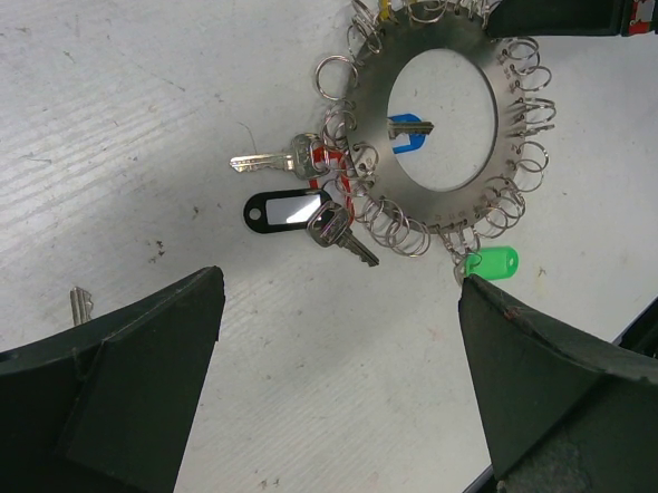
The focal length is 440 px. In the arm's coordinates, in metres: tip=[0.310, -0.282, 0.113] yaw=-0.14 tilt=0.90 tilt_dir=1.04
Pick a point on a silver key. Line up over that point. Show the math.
Silver key: pixel (328, 225)
Going straight down, the gripper lands at: (268, 249)
Error right in the image ≈ 0.034 m
Error up in the image ≈ 0.013 m
Image right, in the arm's axes = (cos(yaw), sin(yaw)) = (cos(-0.14), sin(-0.14)) = (0.990, -0.140)
Image up, in the arm's axes = (-sin(yaw), cos(yaw)) = (0.140, 0.990)
Move = error right · image right + error up · image up = 0.034 · (0.990, -0.140) + 0.013 · (0.140, 0.990) = (0.035, 0.008) m
New position = tip + move = (0.310, -0.282) + (0.035, 0.008) = (0.345, -0.274) m
Length of the move = √(0.035² + 0.008²) = 0.036 m
Lined up to begin with (within 0.02 m)? 0.036 ≥ 0.02, so no
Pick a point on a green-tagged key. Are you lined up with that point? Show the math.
Green-tagged key: pixel (494, 263)
Going straight down, the gripper lands at: (268, 249)
Error right in the image ≈ 0.157 m
Error up in the image ≈ -0.015 m
Image right, in the arm's axes = (cos(yaw), sin(yaw)) = (cos(-0.14), sin(-0.14)) = (0.990, -0.140)
Image up, in the arm's axes = (-sin(yaw), cos(yaw)) = (0.140, 0.990)
Move = error right · image right + error up · image up = 0.157 · (0.990, -0.140) + (-0.015) · (0.140, 0.990) = (0.153, -0.037) m
New position = tip + move = (0.310, -0.282) + (0.153, -0.037) = (0.463, -0.319) m
Length of the move = √(0.153² + (-0.037)²) = 0.157 m
Lined up (within 0.02 m)? 0.157 ≥ 0.02, so no
